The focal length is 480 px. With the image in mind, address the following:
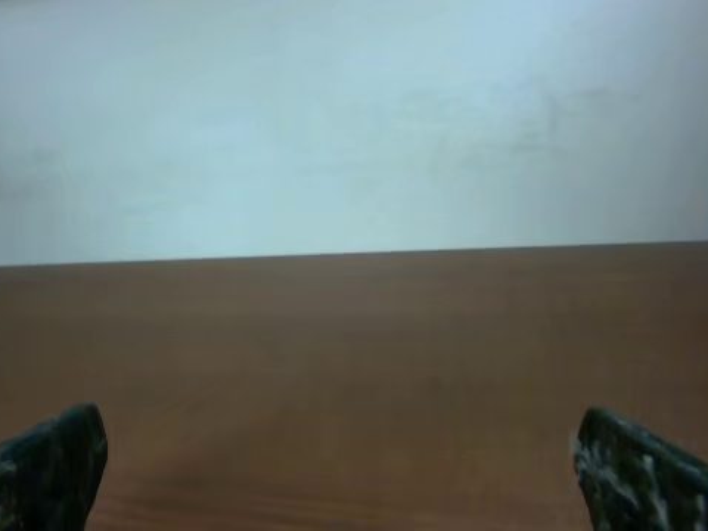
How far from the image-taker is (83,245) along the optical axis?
728mm

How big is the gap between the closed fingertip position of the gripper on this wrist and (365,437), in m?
0.305

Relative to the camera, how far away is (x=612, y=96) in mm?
550

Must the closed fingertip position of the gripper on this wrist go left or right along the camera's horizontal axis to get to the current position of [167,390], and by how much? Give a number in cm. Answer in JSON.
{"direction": "left", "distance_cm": 17.6}

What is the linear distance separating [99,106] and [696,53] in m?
0.717

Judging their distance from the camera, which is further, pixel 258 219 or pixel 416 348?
pixel 258 219

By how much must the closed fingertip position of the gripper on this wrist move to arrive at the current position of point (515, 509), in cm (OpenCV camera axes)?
(10.9, 12.6, 22.2)

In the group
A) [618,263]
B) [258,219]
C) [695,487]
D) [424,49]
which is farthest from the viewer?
[258,219]

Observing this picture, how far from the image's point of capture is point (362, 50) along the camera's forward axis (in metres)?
0.559

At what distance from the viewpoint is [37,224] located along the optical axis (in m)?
0.721

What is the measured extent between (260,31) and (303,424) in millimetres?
446

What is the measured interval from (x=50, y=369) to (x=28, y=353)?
59mm

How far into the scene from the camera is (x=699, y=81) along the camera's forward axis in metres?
0.533

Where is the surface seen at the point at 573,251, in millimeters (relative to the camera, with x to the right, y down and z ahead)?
(282, -18, 625)

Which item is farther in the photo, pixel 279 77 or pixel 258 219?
pixel 258 219

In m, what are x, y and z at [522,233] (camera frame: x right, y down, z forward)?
(0.222, -0.042, 0.637)

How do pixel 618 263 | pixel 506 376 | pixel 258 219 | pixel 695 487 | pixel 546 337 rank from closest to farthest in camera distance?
pixel 695 487 < pixel 506 376 < pixel 546 337 < pixel 618 263 < pixel 258 219

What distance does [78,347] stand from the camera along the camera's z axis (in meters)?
0.533

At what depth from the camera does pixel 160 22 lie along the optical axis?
569 mm

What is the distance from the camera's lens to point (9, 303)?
2.116 ft

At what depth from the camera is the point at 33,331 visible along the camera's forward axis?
575 millimetres

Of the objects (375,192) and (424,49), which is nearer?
(424,49)

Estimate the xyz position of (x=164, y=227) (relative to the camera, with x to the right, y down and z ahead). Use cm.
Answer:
(-28.0, -5.6, 69.7)

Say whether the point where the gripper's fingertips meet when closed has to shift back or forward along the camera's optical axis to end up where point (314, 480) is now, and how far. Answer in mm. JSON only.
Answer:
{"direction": "forward", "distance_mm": 255}

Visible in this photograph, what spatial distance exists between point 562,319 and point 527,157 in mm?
211

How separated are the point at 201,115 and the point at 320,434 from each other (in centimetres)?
43.7
